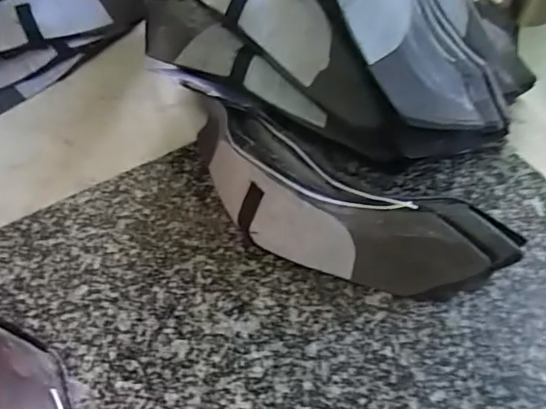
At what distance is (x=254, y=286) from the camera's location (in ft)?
1.212

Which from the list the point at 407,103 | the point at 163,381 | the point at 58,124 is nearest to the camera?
the point at 163,381

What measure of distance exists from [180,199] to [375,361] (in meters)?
0.197

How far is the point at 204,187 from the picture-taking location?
0.423m

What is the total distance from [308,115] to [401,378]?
0.680 ft

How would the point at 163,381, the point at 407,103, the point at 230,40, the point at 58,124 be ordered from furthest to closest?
the point at 58,124, the point at 230,40, the point at 407,103, the point at 163,381

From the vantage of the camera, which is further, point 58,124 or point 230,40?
point 58,124

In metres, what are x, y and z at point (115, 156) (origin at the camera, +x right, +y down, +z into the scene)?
(-0.148, -0.045, 0.474)

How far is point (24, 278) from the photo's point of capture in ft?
1.231

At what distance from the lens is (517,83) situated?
0.476 meters

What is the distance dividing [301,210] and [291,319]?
0.258 ft

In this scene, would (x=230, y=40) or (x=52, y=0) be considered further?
(x=52, y=0)

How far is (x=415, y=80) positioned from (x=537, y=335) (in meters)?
0.197

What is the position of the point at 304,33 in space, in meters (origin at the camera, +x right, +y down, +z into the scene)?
(0.023, -0.129, 0.379)

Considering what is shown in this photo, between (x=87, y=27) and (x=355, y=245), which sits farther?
(x=87, y=27)

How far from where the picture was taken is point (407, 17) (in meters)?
0.365

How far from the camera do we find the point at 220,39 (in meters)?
0.418

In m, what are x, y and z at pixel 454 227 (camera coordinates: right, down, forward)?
(0.118, 0.015, 0.328)

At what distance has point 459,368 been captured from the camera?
334 mm

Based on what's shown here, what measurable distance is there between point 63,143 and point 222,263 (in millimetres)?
215

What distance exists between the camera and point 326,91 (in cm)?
38.9

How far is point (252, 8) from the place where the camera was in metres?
0.377

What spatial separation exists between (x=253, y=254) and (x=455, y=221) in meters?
0.148
